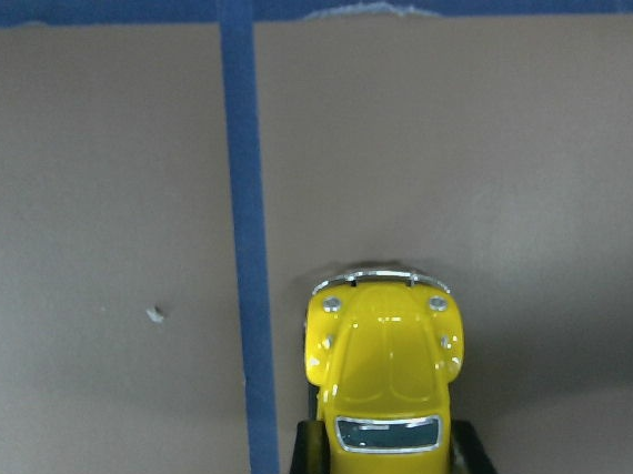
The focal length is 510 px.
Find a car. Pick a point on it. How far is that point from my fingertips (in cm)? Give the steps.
Where the fingertips would meet: at (383, 452), depth ≈ 16.0 cm
Car: at (383, 339), depth ≈ 14.9 cm
Ahead = object depth - fingertip depth = 14.9 - 16.0 = -1.1 cm
Right of the fingertips ≈ -0.1 cm
Down from the fingertips ≈ -3.7 cm
Straight-line distance = √(ahead² + right² + down²) = √((-1.1)² + (-0.1)² + (-3.7)²) = 3.9 cm
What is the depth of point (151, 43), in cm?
15.7
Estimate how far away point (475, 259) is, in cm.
17.4
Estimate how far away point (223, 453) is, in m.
0.180
